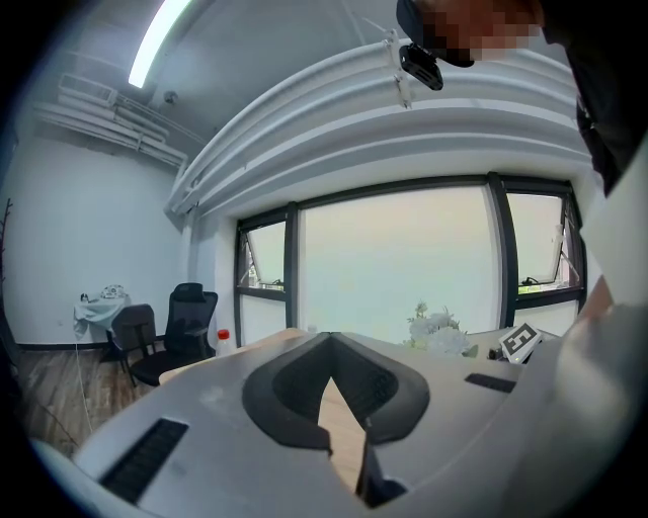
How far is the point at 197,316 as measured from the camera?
1.011 meters

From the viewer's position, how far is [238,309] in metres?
1.641

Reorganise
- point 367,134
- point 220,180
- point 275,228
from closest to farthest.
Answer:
1. point 367,134
2. point 220,180
3. point 275,228

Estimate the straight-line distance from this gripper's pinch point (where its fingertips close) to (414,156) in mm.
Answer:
988

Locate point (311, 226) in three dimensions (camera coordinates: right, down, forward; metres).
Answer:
(-0.135, -0.292, 1.351)

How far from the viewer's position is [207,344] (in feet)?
2.811

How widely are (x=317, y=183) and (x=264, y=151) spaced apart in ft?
1.456

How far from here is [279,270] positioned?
1565 millimetres

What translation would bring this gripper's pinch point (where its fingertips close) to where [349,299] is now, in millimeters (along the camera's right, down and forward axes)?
(172, 266, 1041)

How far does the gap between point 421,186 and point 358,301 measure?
96.6 cm

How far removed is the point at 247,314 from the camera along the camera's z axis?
5.285ft

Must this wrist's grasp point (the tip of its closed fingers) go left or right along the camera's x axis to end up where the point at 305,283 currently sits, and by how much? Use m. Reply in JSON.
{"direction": "left", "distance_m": 0.195}

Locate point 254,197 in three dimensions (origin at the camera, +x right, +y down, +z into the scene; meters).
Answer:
(-0.640, -0.544, 1.242)

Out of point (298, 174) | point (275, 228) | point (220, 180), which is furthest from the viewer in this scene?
point (275, 228)

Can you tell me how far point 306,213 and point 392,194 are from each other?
76.2cm

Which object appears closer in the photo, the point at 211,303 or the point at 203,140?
the point at 211,303

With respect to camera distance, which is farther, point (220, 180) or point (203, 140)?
point (203, 140)

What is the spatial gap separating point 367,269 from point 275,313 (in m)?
0.967

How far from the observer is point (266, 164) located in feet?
3.596

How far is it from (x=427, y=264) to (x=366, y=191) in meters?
0.691

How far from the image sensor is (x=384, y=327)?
1020mm

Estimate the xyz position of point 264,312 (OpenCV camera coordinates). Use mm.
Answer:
(-642, 559, 1486)

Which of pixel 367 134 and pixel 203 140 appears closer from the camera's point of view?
pixel 367 134

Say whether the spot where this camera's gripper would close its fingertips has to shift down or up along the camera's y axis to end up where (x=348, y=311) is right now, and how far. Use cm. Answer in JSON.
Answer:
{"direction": "down", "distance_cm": 35.5}

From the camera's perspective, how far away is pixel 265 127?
759 mm

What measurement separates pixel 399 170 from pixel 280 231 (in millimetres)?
1198

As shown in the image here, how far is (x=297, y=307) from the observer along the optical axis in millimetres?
1310
